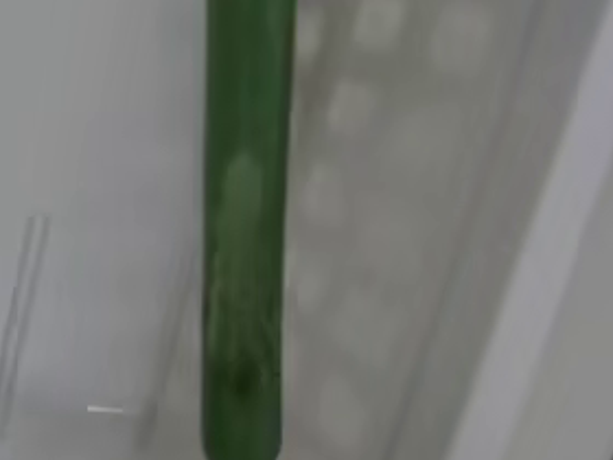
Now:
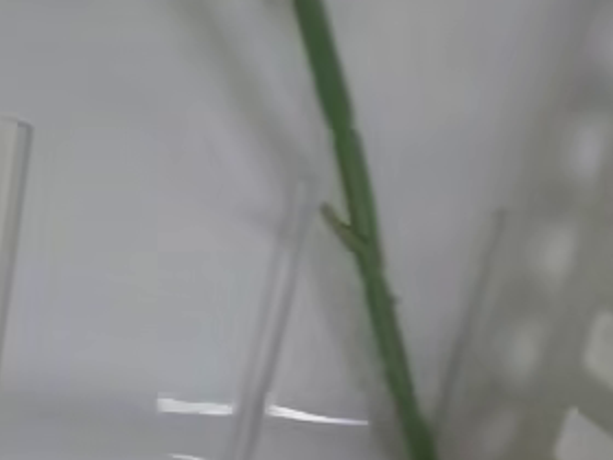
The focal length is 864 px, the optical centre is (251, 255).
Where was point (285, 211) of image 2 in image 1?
[24, 237]
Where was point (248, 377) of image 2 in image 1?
[1, 362]
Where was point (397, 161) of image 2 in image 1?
[109, 202]
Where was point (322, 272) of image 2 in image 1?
[56, 283]
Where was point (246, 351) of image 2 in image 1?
out of view
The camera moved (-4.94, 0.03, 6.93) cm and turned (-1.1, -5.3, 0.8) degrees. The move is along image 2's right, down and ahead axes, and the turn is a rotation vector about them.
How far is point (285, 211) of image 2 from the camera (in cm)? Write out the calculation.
In image 1: (24, 237)
Lens distortion: small
Corrected for the turn = (24, 237) rotated by (1.1, 5.3, -0.8) degrees = (107, 223)
Disparity in x = 107 - 285 = -178 px
Pixels from centre = 107 - 251 = -144 px
Depth = (focal length * move right - pixels from centre * move ahead) / disparity = (864 * (-4.94) - (-144) * 6.93) / (-178) = (-4268.16 - (-997.92)) / (-178) = -3270.24 / (-178) = 18.4 cm
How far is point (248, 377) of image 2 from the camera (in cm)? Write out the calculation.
In image 1: (1, 362)
Lens distortion: small
Corrected for the turn = (1, 362) rotated by (1.1, 5.3, -0.8) degrees = (87, 346)
Disparity in x = 87 - 248 = -161 px
Pixels from centre = 87 - 251 = -164 px
Depth = (focal length * move right - pixels from centre * move ahead) / disparity = (864 * (-4.94) - (-164) * 6.93) / (-161) = (-4268.16 - (-1136.52)) / (-161) = -3131.64 / (-161) = 19.5 cm
